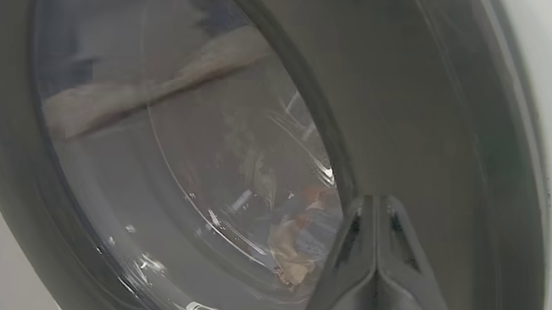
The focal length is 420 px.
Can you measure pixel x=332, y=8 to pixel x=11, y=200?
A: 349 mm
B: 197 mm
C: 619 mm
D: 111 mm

A

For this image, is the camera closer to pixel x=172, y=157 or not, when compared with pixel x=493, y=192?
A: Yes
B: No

B

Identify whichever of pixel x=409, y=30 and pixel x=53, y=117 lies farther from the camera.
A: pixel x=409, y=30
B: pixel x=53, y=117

B

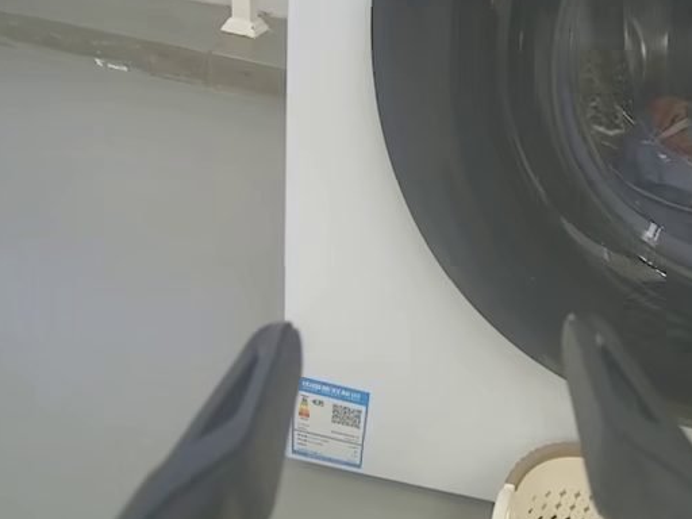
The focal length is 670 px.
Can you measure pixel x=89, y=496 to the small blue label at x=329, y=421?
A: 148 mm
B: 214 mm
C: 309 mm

B

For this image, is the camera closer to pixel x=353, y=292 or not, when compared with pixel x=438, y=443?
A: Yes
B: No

A

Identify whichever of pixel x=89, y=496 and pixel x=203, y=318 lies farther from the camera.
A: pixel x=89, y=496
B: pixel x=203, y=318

B

